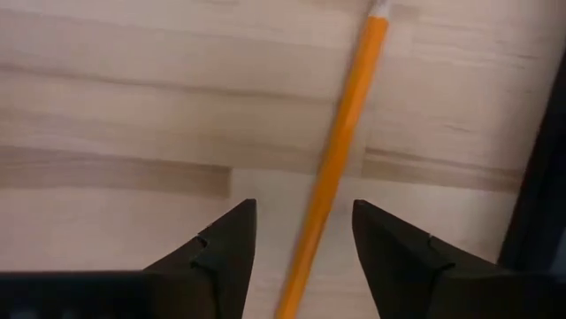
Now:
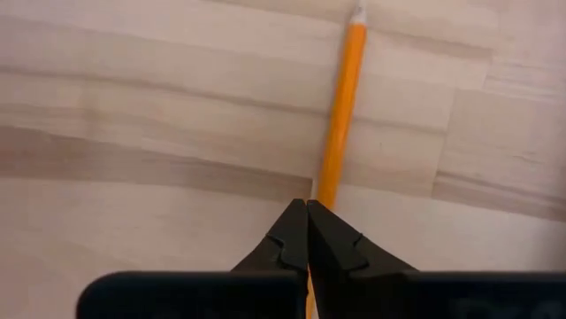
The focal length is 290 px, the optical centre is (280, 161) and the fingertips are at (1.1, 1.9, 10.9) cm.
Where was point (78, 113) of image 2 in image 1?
out of view
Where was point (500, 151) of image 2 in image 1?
[431, 122]
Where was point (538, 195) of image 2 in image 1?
[469, 166]
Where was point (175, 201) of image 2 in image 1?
[96, 203]
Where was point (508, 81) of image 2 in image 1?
[437, 43]
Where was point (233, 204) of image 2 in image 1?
[156, 201]
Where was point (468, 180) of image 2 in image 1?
[397, 155]
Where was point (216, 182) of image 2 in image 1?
[136, 179]
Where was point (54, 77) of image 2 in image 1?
out of view
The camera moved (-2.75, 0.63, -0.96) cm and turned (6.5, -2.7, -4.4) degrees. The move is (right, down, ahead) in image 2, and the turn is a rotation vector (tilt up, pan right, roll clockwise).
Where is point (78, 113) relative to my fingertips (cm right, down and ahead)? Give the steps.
Match in image 1: out of view, so can't triangulate
Depth ≈ 12.7 cm
Right of the camera ≈ -9.0 cm
Down from the camera ≈ -2.1 cm
From the fingertips = (right, down, depth) - fingertips = (-9.0, -2.1, 12.7) - (1.1, 1.9, 10.9) = (-10.1, -4.0, 1.8) cm
Would closing now pinch that exact spot? no
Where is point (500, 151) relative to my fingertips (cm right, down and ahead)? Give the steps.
Match in image 1: (431, 122)
Lens distortion: small
Corrected for the turn = (431, 122) rotated by (-6.5, 2.7, 4.4) degrees = (449, 167)
Shift in x = 449 - 500 = -51 px
Pixels from centre = 449 - 280 = 169 px
Depth = (focal length * move right - pixels from centre * move ahead) / shift = (290 * (-2.75) - 169 * (-0.96)) / (-51) = (-797.5 - (-162.24)) / (-51) = -635.26 / (-51) = 12.5 cm
Right of the camera = (x - centre x) * depth / focal length = (500 - 280) * 12.5 / 290 = 9.5 cm
Down from the camera = (y - centre y) * depth / focal length = (151 - 161) * 12.5 / 290 = -0.4 cm
From the fingertips = (right, down, depth) - fingertips = (9.5, -0.4, 12.5) - (1.1, 1.9, 10.9) = (8.4, -2.3, 1.6) cm
Would closing now pinch that exact spot? no
